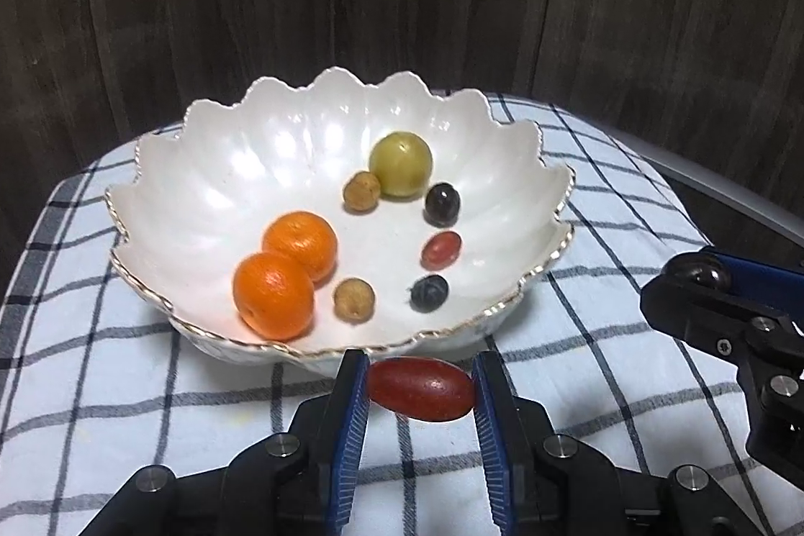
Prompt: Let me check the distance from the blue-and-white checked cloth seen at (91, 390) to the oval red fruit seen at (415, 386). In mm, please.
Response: Around 200 mm.

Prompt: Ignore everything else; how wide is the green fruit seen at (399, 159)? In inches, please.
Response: Around 1.7 in.

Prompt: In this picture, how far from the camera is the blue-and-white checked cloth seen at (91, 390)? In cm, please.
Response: Around 18.7 cm.

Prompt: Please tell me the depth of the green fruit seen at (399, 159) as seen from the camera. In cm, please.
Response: Around 30.2 cm.

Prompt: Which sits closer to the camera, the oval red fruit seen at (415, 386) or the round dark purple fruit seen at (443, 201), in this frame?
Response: The oval red fruit.

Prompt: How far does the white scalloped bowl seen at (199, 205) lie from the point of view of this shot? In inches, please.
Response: Around 11.1 in.

